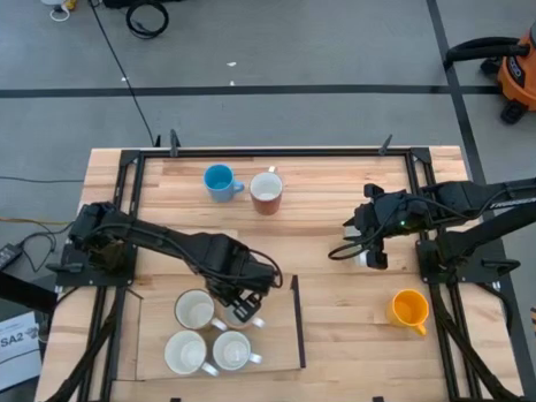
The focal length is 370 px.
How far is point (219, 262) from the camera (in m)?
0.624
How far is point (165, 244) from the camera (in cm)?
62.8
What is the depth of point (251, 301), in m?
0.765
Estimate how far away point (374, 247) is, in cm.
77.5
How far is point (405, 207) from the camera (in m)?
0.635
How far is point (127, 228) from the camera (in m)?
0.628
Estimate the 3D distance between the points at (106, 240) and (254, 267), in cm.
27.0
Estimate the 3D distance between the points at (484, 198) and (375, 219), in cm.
19.4
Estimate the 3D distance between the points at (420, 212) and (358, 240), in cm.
16.9
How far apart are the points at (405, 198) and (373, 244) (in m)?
0.168
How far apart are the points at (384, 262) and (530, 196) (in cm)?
28.6
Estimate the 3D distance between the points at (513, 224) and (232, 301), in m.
0.626
